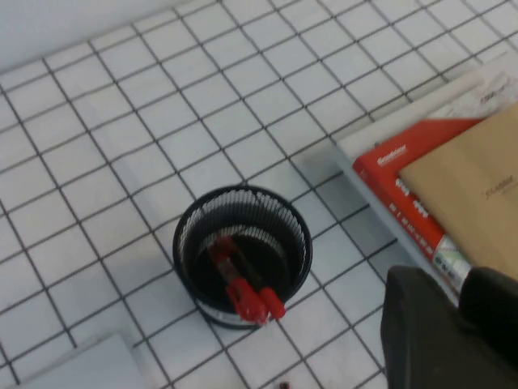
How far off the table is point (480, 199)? Point (480, 199) is 5.7 cm above the table.
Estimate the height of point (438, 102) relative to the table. Relative to the table, the height of point (438, 102) is 3.4 cm.
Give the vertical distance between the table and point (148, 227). Measured up from the table, point (148, 227) is at 0.0 cm.
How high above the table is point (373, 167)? Measured up from the table, point (373, 167) is at 5.0 cm.
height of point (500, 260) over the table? Measured up from the table, point (500, 260) is at 5.7 cm.
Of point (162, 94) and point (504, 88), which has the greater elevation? Of point (162, 94) and point (504, 88), point (504, 88) is higher.
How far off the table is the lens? The camera is 39.9 cm above the table.
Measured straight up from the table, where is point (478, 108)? Relative to the table, the height of point (478, 108) is 4.7 cm.
